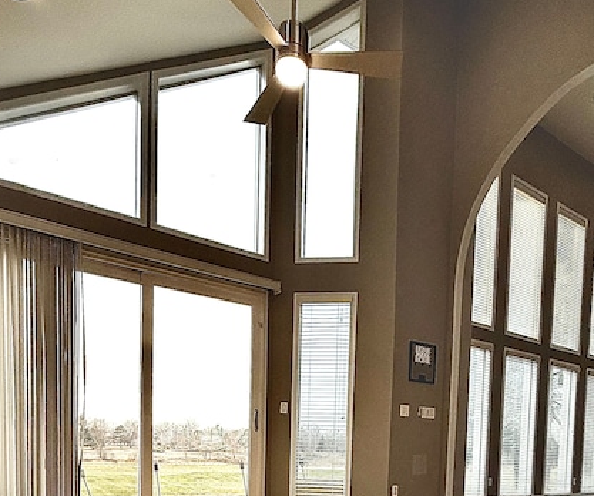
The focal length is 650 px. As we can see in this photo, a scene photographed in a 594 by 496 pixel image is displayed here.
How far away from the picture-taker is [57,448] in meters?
5.23

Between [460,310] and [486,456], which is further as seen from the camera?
[486,456]

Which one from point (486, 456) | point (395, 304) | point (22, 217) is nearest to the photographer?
point (22, 217)

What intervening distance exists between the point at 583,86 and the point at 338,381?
4943 mm

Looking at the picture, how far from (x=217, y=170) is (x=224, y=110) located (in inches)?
24.9

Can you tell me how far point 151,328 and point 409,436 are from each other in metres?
2.61

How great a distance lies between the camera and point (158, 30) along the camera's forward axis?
554 cm

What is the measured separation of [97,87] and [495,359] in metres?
5.85

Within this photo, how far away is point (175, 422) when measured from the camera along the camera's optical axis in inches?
237

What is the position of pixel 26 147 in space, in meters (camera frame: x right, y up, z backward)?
(-2.17, 0.81, -5.45)

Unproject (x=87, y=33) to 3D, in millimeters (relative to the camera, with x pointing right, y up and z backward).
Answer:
(-1562, 1607, -5051)

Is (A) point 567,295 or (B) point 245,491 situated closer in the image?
(B) point 245,491

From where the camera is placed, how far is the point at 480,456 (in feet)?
26.8

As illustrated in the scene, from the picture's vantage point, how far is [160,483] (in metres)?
5.88

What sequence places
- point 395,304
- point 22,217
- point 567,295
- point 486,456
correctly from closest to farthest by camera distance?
point 22,217 → point 395,304 → point 486,456 → point 567,295

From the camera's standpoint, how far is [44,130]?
557 centimetres

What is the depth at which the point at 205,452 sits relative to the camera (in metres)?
6.16

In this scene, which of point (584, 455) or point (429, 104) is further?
point (584, 455)

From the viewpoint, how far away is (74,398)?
537 centimetres

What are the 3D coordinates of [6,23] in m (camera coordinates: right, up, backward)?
(-1.90, 1.47, -4.45)

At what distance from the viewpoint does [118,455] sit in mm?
5669

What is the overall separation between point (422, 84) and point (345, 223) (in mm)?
1580

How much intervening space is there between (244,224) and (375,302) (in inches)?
62.2
